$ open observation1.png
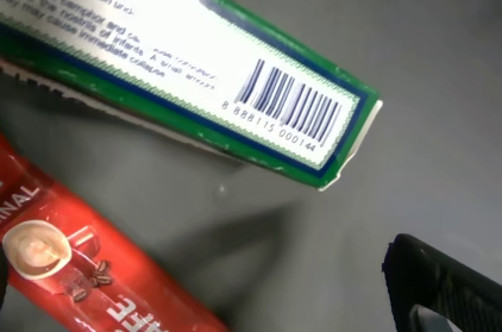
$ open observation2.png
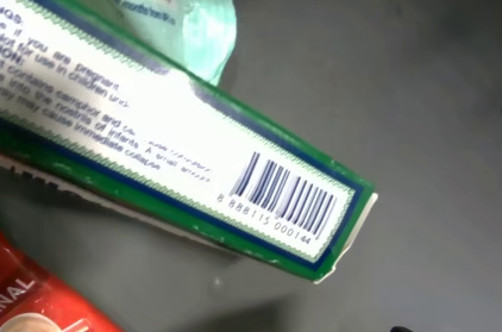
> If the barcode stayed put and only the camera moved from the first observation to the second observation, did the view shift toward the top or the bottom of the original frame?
The top.
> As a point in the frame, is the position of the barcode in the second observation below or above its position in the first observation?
Below.
